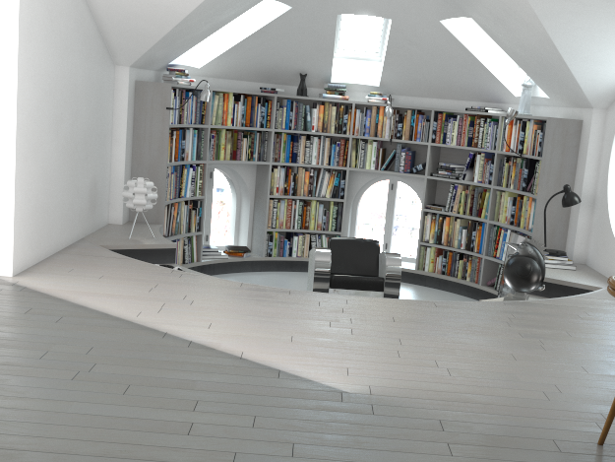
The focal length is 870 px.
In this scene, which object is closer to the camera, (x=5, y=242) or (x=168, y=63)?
(x=5, y=242)

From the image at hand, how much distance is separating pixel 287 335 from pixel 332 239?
12.3 ft

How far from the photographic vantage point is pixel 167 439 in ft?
10.7

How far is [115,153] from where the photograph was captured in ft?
27.1

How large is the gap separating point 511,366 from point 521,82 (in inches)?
213

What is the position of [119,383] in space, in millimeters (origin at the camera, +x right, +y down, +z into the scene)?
(-830, 675, 3858)

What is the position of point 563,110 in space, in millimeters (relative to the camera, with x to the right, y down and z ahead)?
(2616, -1226, 8895)

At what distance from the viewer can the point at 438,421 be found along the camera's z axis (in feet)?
12.1

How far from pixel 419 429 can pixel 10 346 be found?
205cm

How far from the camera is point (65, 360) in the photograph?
163 inches

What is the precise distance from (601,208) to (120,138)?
453 cm

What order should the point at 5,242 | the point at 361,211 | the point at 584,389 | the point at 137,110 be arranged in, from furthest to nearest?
the point at 361,211
the point at 137,110
the point at 5,242
the point at 584,389

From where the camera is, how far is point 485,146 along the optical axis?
9532mm

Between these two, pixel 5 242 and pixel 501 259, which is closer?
pixel 5 242

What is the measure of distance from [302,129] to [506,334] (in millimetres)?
5344

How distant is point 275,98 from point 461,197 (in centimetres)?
239

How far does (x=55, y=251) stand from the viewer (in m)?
6.71

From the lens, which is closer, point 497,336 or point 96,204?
point 497,336

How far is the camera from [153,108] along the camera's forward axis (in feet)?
27.8

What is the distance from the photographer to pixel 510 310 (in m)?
6.00

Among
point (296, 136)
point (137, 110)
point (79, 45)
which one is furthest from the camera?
point (296, 136)

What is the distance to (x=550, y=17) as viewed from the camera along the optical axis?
665 cm

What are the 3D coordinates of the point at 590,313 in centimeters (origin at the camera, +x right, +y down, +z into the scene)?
(201, 59, 612)
